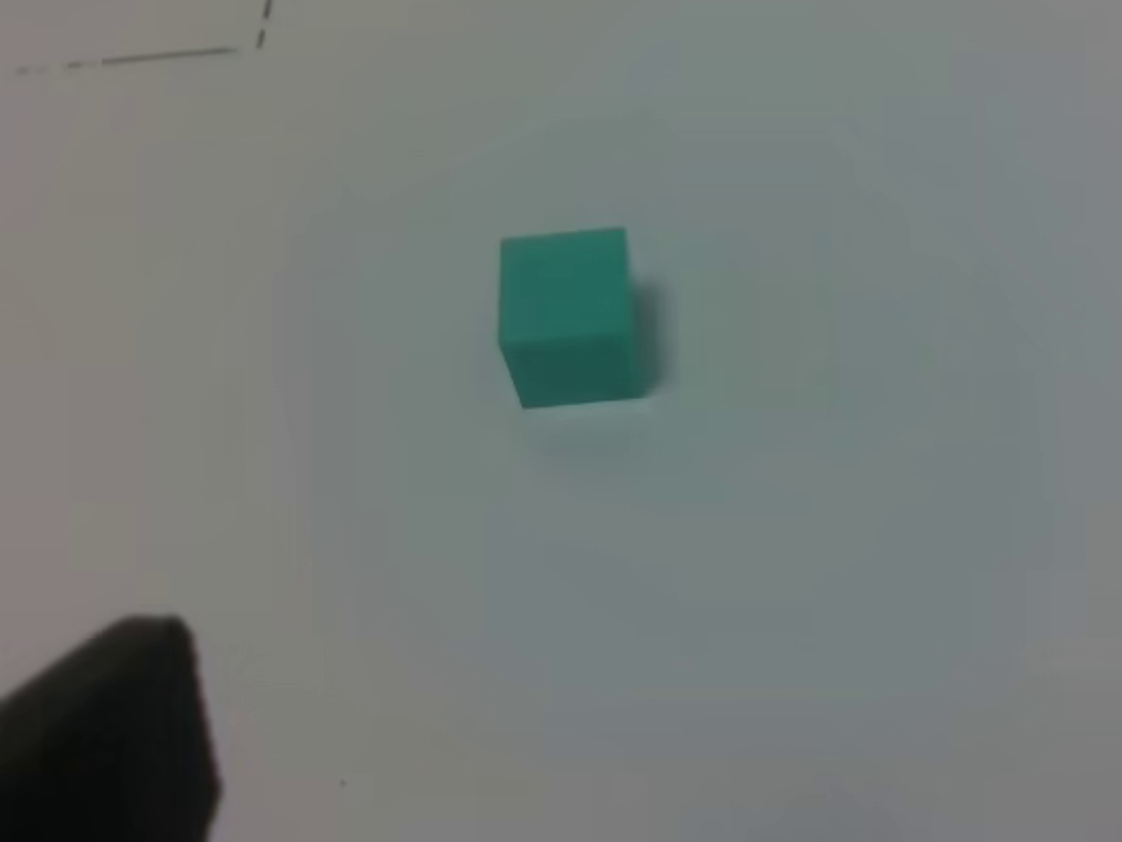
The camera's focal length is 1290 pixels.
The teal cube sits 39.0 cm from the camera.
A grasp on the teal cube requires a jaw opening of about 4.2 cm.
